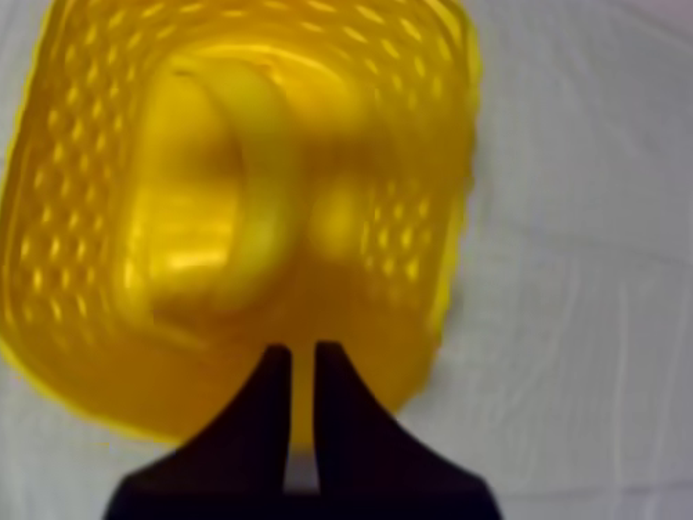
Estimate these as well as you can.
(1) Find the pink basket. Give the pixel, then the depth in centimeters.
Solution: The camera can't see the pink basket from here.
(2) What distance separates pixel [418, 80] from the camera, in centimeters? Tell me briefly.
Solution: Maybe 24.6 centimeters.
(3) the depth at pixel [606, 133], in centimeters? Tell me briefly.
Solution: I'd estimate 33.3 centimeters.
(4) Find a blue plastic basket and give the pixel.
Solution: I don't see a blue plastic basket.
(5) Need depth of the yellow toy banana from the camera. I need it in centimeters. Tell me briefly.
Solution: About 28.5 centimeters from the camera.
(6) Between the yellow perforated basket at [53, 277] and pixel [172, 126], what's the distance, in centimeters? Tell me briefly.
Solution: About 10.8 centimeters apart.
